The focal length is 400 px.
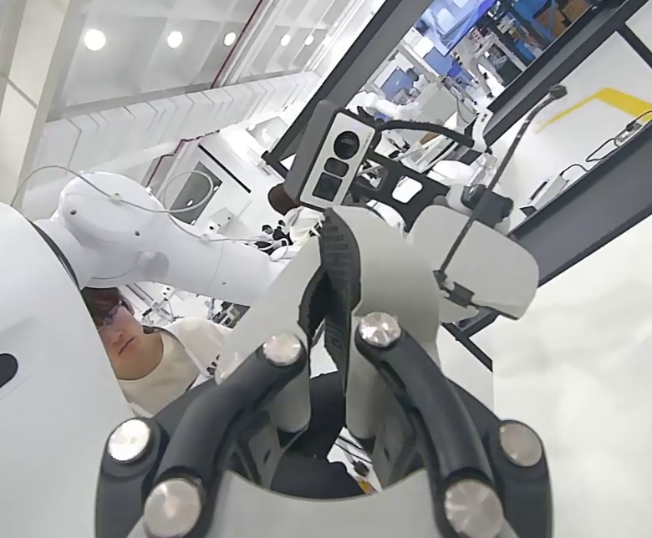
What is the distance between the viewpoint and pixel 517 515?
0.211 feet

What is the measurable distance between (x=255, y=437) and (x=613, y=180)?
1.067 metres

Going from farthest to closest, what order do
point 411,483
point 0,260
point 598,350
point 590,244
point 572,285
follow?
point 590,244 > point 572,285 > point 598,350 > point 0,260 > point 411,483

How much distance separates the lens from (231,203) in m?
4.396

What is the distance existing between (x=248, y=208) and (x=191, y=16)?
7.155ft

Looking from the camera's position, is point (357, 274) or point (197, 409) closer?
point (197, 409)

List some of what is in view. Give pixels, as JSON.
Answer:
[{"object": "zip tie", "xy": [500, 169]}]

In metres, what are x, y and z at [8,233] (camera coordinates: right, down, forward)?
(-0.276, -0.028, 0.351)

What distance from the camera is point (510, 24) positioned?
2840mm

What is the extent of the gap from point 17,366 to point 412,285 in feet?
1.119

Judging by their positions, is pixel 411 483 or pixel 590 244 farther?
pixel 590 244

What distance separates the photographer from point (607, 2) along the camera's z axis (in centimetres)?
70.8

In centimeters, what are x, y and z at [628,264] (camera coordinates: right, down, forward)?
(32.5, 0.1, 42.9)

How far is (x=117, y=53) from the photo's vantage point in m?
3.645

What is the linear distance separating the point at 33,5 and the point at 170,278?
11.349 ft

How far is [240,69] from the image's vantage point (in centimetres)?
500.4

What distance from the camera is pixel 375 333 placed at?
81mm

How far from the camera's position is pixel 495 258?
8.77 inches
